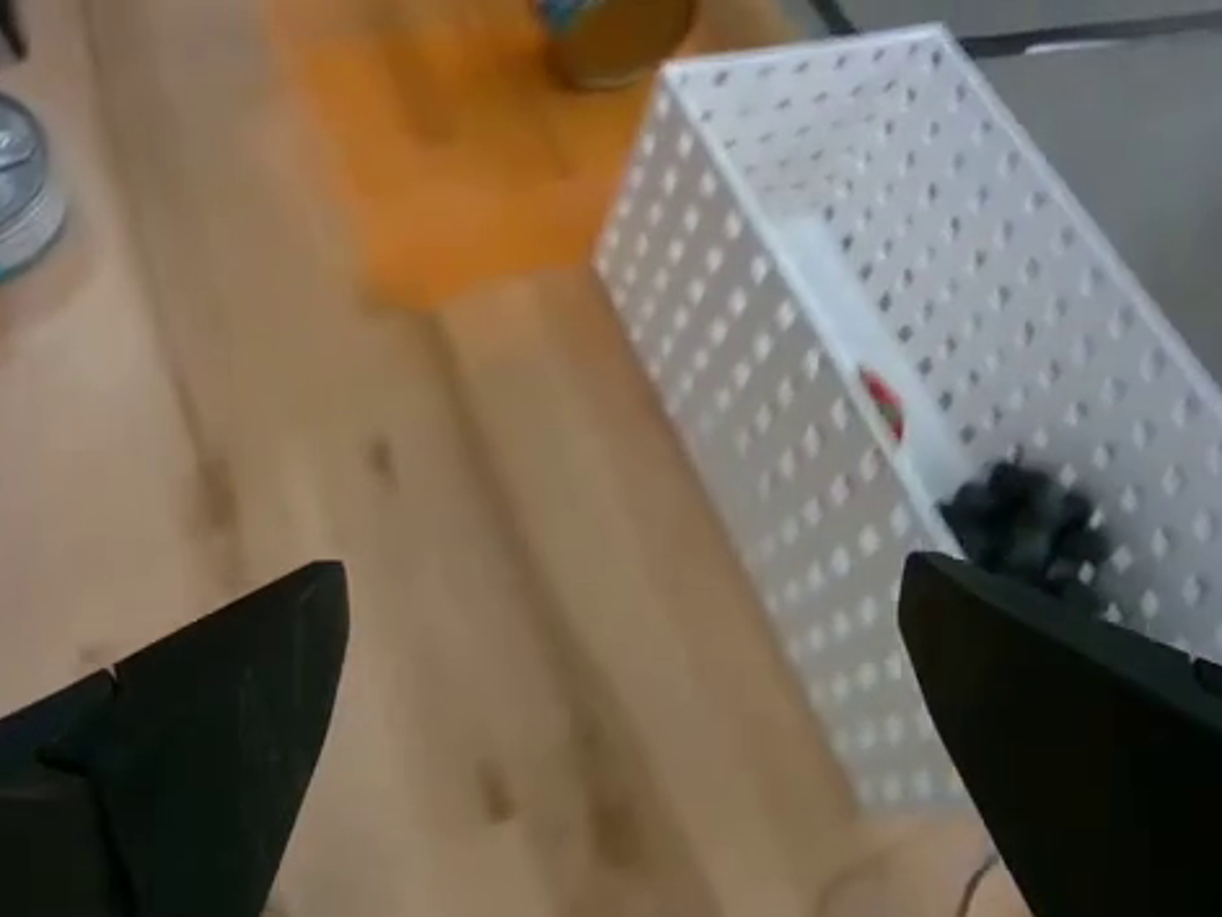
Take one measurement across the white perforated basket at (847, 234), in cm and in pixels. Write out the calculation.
Real size: about 18.1 cm
Opposite edges: (717, 507), (1146, 293)
Apparent size = sqrt((1146 - 717)^2 + (507 - 293)^2) = 479 px
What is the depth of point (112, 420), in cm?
34.4
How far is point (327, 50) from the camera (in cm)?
45.4
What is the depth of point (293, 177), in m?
0.414
